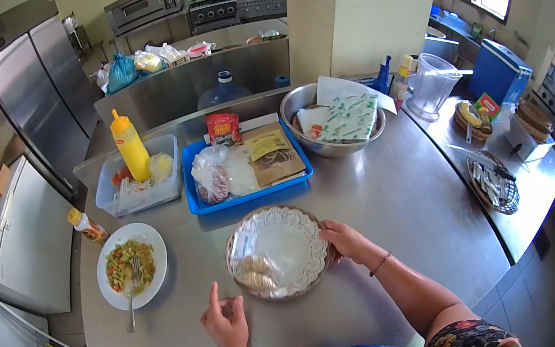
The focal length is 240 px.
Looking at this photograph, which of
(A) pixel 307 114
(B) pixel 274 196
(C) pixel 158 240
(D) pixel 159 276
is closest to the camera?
(D) pixel 159 276

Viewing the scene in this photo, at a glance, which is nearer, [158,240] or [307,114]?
[158,240]

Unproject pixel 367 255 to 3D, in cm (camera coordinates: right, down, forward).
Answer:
(16.3, 14.5, 39.0)

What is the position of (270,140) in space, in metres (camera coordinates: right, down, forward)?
(-0.019, -0.093, 0.672)

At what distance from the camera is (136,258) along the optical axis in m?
0.490

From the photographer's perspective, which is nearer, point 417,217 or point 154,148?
point 417,217

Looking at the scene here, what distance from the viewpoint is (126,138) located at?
0.546 m

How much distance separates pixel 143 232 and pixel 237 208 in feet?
0.850

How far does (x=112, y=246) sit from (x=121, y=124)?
0.326 meters

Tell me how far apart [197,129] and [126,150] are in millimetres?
264

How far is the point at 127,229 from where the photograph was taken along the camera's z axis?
53.3cm

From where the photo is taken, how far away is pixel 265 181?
1.966 feet

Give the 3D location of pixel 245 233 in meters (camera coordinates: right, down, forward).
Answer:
(-0.070, 0.130, 0.508)

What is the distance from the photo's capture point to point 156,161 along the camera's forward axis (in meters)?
0.614

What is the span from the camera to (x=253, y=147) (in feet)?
2.157

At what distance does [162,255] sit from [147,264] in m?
0.060

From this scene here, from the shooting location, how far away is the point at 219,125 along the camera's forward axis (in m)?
0.658

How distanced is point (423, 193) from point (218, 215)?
22.14 inches

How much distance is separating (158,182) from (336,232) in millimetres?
489

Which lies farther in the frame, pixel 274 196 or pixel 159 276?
pixel 274 196

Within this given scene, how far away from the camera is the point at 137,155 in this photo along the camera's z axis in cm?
58.9

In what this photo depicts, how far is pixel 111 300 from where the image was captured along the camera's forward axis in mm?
399

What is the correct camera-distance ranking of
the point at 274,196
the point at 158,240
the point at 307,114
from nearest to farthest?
the point at 158,240 < the point at 274,196 < the point at 307,114
